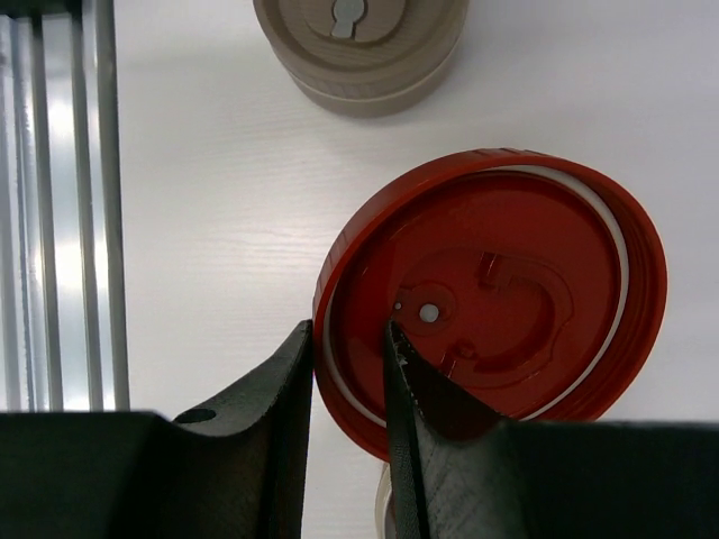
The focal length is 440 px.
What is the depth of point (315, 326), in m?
0.13
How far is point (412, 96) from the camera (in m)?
0.26
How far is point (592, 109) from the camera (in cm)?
27.2
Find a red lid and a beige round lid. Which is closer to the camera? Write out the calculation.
Red lid: pixel (518, 266), depth ≈ 14.6 cm
Beige round lid: pixel (363, 56), depth ≈ 22.4 cm
Comparison: 14.6 < 22.4
Answer: red lid
